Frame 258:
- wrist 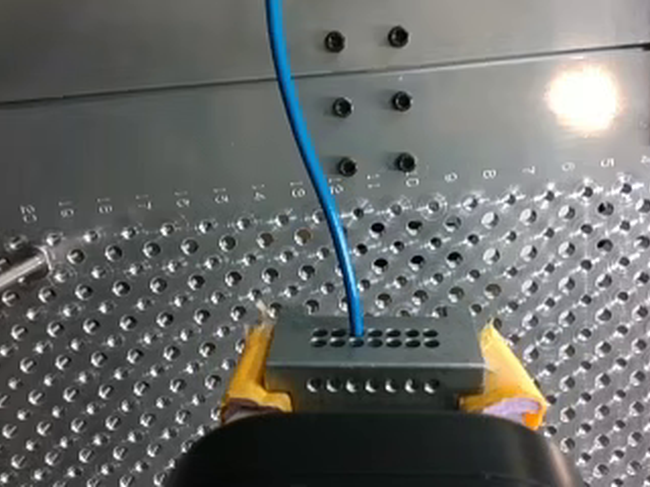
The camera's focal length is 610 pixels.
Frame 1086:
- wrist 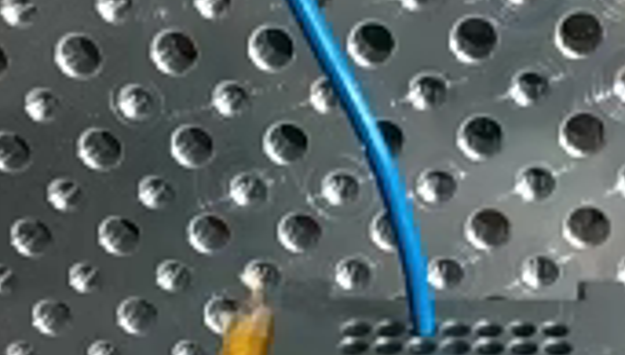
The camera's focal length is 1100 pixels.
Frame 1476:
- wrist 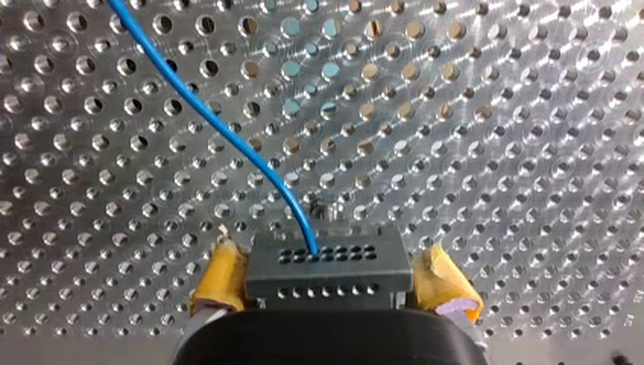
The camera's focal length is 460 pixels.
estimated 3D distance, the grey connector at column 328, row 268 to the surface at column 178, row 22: 6.3 inches.
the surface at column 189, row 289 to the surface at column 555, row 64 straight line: 9.6 inches.
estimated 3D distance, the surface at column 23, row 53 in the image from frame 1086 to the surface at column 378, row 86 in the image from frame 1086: 2.9 inches.
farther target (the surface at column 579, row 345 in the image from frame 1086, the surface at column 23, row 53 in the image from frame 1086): The surface at column 23, row 53 in the image from frame 1086.
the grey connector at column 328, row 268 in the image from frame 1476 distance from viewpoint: 4.6 inches.
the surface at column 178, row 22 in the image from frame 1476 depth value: 8.6 inches.
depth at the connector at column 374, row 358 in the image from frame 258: 4.5 inches.
